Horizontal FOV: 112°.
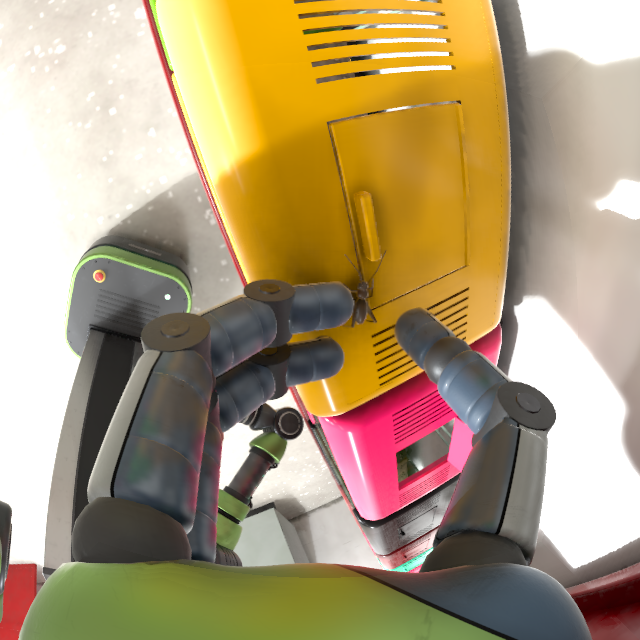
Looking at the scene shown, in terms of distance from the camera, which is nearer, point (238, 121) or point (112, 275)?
point (238, 121)

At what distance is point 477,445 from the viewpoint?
2.81 inches

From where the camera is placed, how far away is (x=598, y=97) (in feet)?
0.283

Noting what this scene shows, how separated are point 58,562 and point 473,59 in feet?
2.824

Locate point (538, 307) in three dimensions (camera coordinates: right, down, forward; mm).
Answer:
(150, -9, 191)

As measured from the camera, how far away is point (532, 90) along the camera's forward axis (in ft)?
0.388

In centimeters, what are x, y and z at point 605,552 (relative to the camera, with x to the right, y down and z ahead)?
(25.2, 20.5, 15.7)

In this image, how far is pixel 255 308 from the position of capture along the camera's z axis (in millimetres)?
90

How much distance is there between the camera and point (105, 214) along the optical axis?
1071 mm

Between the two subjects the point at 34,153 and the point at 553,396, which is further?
the point at 34,153

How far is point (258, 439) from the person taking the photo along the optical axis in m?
0.632

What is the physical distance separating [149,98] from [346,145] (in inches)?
50.76

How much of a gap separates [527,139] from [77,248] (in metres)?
1.478

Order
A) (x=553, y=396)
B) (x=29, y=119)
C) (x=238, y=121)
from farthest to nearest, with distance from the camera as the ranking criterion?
(x=29, y=119) > (x=553, y=396) > (x=238, y=121)

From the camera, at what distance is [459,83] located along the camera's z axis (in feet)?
0.341

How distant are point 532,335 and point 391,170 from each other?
172 millimetres

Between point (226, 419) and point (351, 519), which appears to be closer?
point (226, 419)

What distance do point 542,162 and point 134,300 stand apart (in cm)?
121.4

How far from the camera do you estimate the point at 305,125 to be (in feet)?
0.315

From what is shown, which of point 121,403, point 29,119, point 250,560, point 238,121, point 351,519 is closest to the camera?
point 121,403

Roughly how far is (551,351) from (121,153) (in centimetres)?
138.0

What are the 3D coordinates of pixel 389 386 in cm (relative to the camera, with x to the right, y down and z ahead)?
(4.0, 3.8, 18.4)

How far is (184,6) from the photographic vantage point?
62 millimetres
